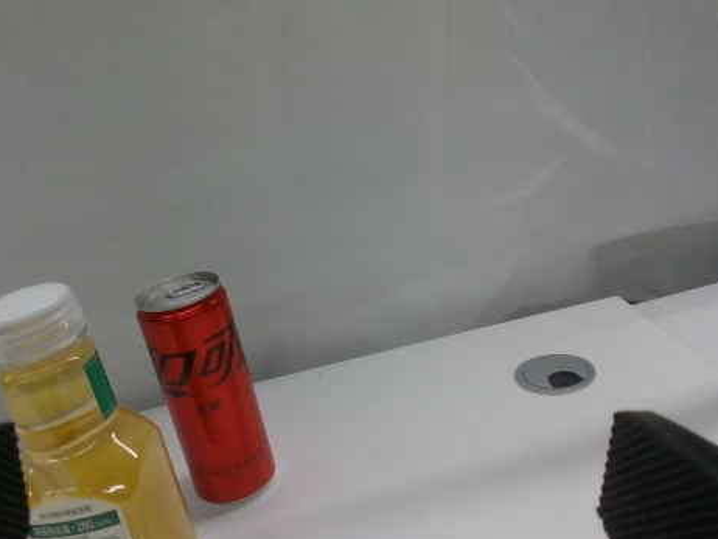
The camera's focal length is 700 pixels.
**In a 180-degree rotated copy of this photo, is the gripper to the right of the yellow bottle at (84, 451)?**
No.

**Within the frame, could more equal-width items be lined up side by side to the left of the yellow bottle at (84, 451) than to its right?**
No.

